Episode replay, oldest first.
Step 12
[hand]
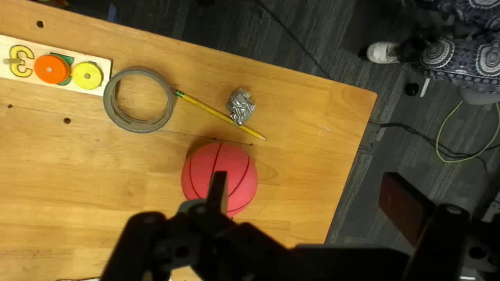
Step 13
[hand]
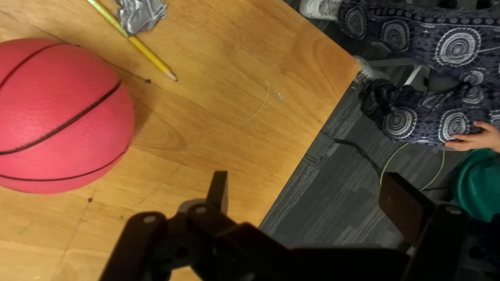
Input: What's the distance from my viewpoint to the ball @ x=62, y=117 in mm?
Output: About 185 mm
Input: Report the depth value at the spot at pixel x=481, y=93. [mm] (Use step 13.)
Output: About 878 mm
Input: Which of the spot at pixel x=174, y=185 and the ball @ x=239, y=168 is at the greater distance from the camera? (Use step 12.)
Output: The spot at pixel x=174, y=185
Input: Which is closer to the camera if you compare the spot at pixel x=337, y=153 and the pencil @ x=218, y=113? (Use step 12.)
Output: The pencil @ x=218, y=113
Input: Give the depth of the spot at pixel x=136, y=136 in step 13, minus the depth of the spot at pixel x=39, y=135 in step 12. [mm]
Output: -102 mm
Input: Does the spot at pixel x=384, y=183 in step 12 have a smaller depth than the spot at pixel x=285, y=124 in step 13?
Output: Yes
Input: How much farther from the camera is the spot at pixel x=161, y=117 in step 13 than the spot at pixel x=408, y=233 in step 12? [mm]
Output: 184 mm
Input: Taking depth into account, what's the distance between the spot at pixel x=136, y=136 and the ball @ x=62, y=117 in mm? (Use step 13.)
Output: About 133 mm
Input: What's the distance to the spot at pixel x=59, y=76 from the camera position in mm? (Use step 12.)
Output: About 373 mm
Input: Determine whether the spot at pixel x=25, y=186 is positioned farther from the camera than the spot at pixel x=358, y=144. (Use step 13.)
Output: No
